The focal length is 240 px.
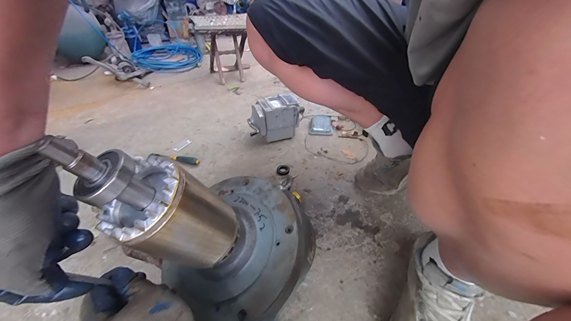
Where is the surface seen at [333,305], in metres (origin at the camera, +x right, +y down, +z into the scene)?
(0.091, 0.275, 0.462)

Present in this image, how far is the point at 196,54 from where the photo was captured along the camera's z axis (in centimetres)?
161.1

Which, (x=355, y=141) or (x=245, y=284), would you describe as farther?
(x=355, y=141)

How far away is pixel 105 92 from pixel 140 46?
0.594m

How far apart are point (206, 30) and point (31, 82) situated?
1.044 meters

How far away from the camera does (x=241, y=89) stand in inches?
48.40

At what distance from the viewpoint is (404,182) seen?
0.650 metres

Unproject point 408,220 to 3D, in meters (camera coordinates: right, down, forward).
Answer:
(0.307, 0.151, 0.610)

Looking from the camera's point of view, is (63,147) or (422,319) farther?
(422,319)

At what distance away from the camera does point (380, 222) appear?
1.994 ft

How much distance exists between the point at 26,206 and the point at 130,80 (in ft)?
4.410

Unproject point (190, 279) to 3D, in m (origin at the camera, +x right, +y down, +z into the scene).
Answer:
(-0.134, 0.169, 0.345)

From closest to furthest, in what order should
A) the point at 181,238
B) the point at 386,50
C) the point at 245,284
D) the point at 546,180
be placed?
1. the point at 546,180
2. the point at 181,238
3. the point at 245,284
4. the point at 386,50

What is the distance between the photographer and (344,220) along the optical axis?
2.013 feet

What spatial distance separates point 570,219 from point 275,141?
0.801m

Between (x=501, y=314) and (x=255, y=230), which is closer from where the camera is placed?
(x=255, y=230)

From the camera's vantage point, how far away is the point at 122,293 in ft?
0.846

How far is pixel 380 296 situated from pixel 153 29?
81.75 inches

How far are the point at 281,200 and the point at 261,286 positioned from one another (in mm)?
119

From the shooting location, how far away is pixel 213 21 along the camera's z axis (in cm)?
116.3

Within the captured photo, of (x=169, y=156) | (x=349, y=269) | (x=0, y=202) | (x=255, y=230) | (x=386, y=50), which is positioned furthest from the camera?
(x=169, y=156)

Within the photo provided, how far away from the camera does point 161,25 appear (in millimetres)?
1789

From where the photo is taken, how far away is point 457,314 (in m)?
0.374
